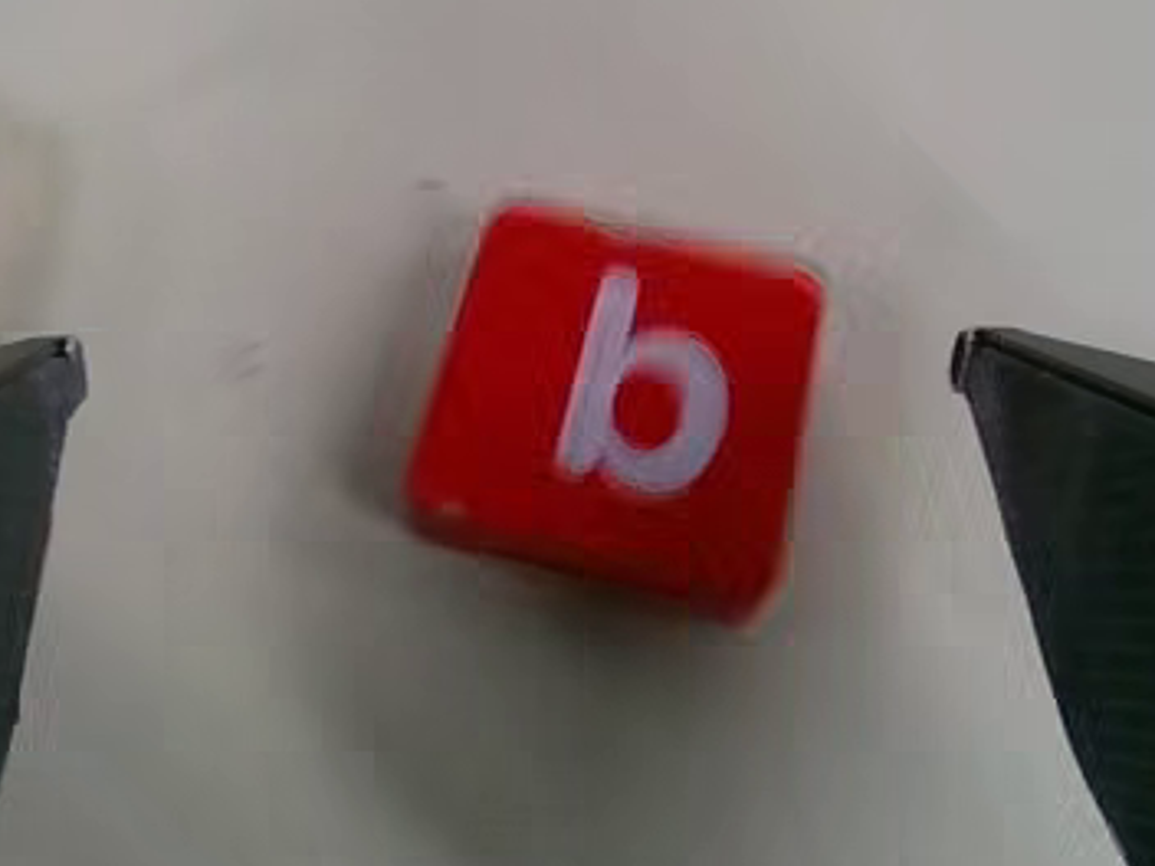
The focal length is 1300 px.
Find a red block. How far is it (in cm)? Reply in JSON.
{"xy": [615, 424], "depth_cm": 12.1}
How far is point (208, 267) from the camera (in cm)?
13.6
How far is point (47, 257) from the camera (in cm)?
13.7
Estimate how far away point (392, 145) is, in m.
0.14
